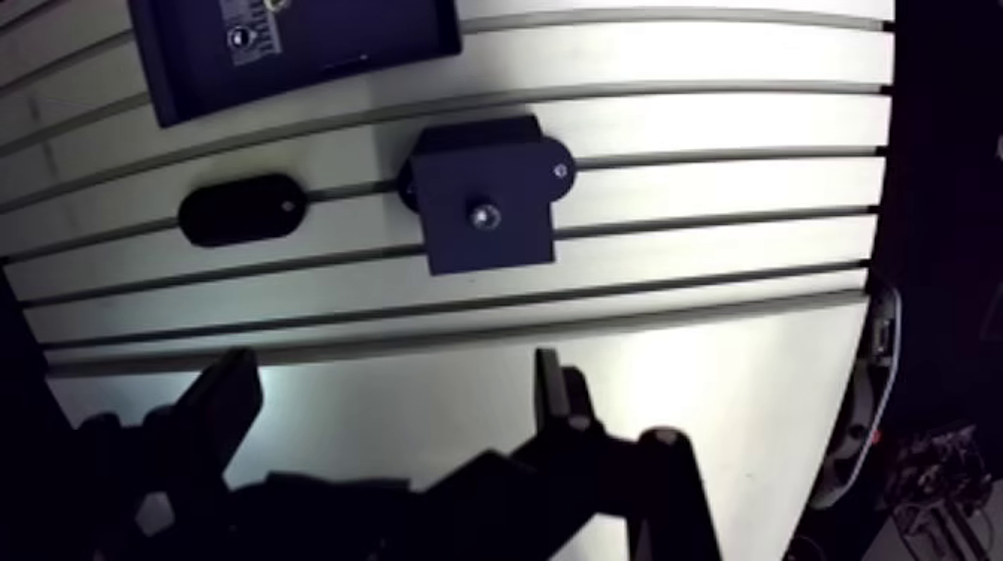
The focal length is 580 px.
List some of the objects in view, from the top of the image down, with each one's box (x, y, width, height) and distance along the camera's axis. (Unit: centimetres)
- dark blue tray: [130, 0, 331, 127], 32.5 cm
- silver metal bolt: [227, 25, 30, 24], 31.5 cm
- dark blue square block: [399, 116, 177, 159], 31.5 cm
- black oval plate: [178, 175, 131, 73], 37.4 cm
- silver metal bolt: [469, 204, 33, 27], 32.0 cm

